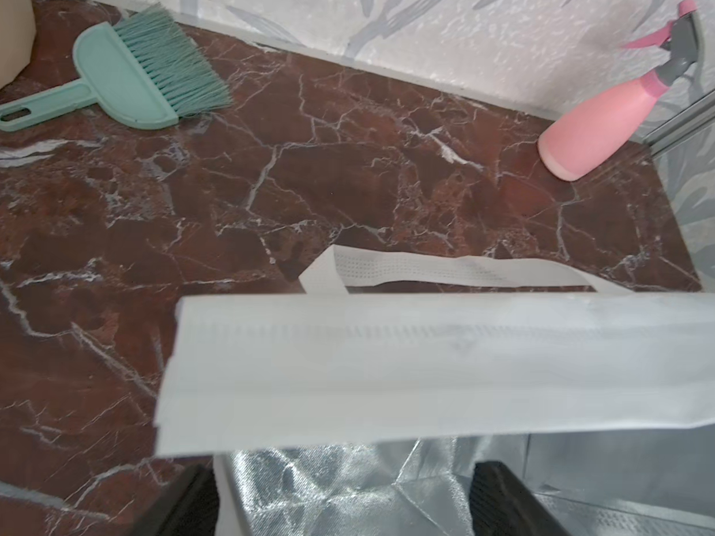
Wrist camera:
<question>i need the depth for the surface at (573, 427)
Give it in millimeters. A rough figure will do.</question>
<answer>I'd estimate 90 mm.</answer>
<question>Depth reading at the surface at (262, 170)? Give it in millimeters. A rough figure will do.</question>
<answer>Around 399 mm.</answer>
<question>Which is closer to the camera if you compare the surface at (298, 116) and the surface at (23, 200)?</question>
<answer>The surface at (23, 200), by the look of it.</answer>
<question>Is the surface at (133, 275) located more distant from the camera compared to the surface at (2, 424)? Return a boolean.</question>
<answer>true</answer>
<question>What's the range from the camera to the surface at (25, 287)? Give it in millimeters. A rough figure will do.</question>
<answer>Its depth is about 286 mm.</answer>
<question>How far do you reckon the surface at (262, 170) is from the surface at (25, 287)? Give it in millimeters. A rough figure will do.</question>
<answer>It comes to 220 mm.</answer>
